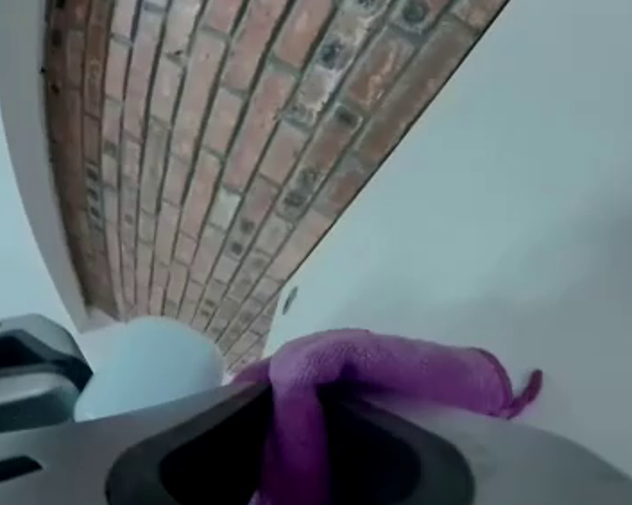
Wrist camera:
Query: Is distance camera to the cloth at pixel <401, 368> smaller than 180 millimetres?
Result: Yes.
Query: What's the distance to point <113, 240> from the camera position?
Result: The distance from the camera to point <113, 240> comes out to 688 millimetres.
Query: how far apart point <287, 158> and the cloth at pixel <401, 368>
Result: The straight-line distance between point <287, 158> and the cloth at pixel <401, 368> is 418 millimetres.
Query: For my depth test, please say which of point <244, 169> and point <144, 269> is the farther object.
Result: Checking point <244, 169> against point <144, 269>, the farther from the camera turns out to be point <144, 269>.
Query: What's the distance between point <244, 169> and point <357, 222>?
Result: The Euclidean distance from point <244, 169> to point <357, 222> measures 230 millimetres.
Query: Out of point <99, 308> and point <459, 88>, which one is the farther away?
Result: Between point <99, 308> and point <459, 88>, the more distant from the lens is point <99, 308>.
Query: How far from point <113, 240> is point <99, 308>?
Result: From point <99, 308> to point <113, 240> it is 660 millimetres.
